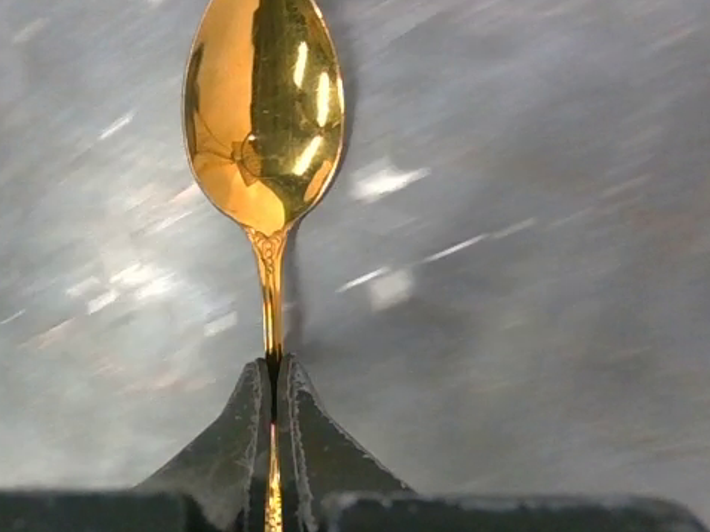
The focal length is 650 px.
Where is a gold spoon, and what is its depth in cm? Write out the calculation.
Position in the image: (262, 96)
Edge pixels: (192, 169), (335, 169)
Size in the image = 335 - 192 = 143 px
True size ≈ 3.1 cm
Distance = focal length * true size / size in the image = 650 * 3.1 / 143 = 14.1 cm
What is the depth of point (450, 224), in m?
0.146
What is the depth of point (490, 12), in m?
0.135
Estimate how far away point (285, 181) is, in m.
0.139
